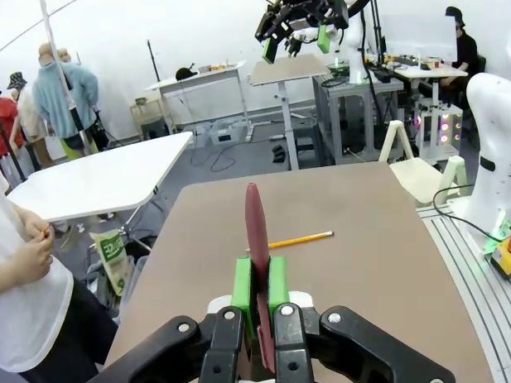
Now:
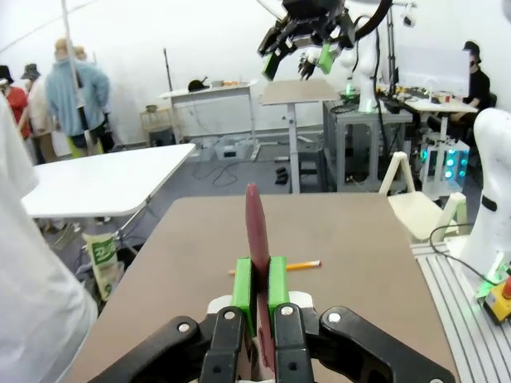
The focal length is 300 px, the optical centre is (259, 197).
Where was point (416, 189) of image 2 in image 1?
[414, 155]
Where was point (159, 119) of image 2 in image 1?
[149, 111]
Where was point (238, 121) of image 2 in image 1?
[230, 103]
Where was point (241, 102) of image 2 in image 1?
[230, 85]
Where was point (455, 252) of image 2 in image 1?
[458, 213]
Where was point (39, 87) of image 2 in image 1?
[27, 94]
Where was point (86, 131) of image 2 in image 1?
[81, 132]
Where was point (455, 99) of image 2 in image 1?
[444, 64]
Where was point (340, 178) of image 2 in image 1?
[338, 150]
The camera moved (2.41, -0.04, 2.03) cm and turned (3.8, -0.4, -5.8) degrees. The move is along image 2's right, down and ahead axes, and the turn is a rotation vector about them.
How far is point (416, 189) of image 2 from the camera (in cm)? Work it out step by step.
Match in image 1: (414, 155)
Lens distortion: too large to triangulate
Depth by eye ≈ 228.7 cm
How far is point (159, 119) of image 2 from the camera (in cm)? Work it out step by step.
Match in image 1: (149, 111)
Lens distortion: too large to triangulate
Depth by eye ≈ 422.9 cm
